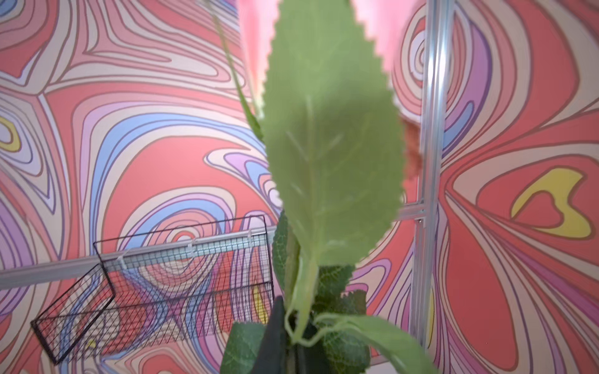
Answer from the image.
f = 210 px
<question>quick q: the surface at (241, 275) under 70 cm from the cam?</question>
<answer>Yes</answer>
